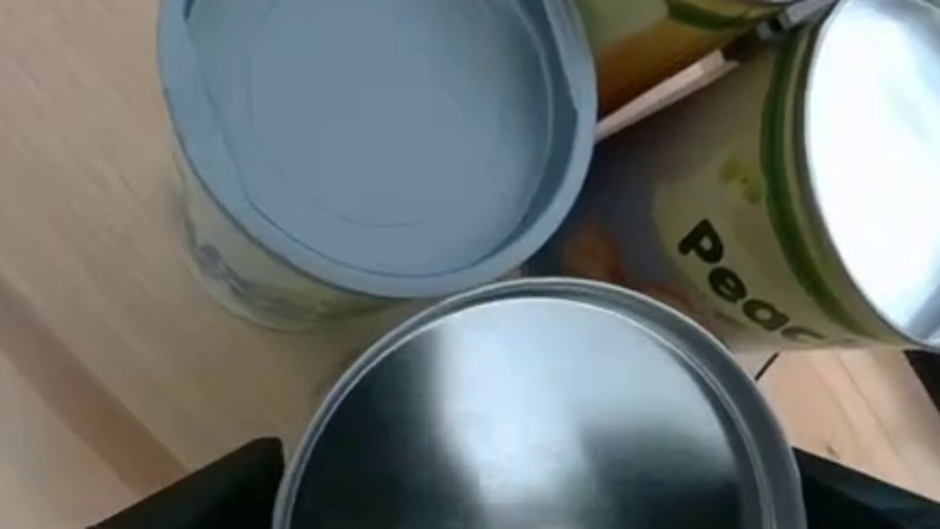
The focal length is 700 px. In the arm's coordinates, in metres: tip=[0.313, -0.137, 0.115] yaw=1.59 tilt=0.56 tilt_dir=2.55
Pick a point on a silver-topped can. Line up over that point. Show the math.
Silver-topped can: at (528, 515)
Going straight down, the gripper lands at: (527, 461)
Gap right in the image ≈ -0.011 m
Gap up in the image ≈ -0.005 m
Image right, in the arm's axes = (cos(yaw), sin(yaw)) = (cos(1.59), sin(1.59)) = (-0.019, 1.000)
Image up, in the arm's axes = (-sin(yaw), cos(yaw)) = (-1.000, -0.019)
Move = gap right × image right + gap up × image up = -0.011 × (-0.019, 1.000) + (-0.005) × (-1.000, -0.019) = (0.005, -0.011) m
Goal = tip + move = (0.313, -0.137) + (0.005, -0.011) = (0.318, -0.148) m
Distance to move = √(0.005² + (-0.011)²) = 0.012 m
Already lined up (within 0.02 m)? 0.012 < 0.02, so yes
